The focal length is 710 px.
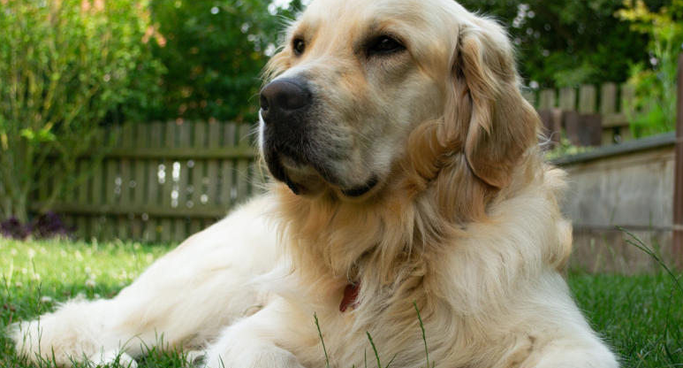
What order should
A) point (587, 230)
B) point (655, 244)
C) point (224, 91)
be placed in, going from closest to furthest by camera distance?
point (655, 244) < point (587, 230) < point (224, 91)

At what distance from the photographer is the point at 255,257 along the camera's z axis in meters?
3.07

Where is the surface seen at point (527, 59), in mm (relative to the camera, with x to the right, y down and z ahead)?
(4804, -3212, 18614)

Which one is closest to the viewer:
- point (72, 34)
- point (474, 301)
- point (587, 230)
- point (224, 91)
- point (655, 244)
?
point (474, 301)

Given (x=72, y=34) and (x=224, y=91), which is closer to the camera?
(x=72, y=34)

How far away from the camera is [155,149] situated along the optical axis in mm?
10086

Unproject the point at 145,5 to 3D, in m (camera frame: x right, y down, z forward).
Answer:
(-2.68, -2.43, 9.74)

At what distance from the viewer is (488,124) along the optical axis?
232 centimetres

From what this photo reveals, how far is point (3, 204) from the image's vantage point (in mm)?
9487

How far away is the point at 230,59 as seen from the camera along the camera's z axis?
11678 millimetres

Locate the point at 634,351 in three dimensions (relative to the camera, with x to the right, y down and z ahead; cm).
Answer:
(96, 55, 233)

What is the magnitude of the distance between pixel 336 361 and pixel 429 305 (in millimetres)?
328

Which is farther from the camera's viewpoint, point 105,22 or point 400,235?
point 105,22

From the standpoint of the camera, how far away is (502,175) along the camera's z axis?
7.48 feet

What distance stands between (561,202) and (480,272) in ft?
2.41

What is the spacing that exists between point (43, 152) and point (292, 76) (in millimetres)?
8527

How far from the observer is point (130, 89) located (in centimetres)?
1034

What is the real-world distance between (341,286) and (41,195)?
29.1 feet

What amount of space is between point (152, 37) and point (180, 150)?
6.79 ft

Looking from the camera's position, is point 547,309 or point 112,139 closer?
point 547,309

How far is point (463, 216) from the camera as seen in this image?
2264mm

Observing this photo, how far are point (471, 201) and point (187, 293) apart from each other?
1.35 m

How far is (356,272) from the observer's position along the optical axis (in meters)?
2.31
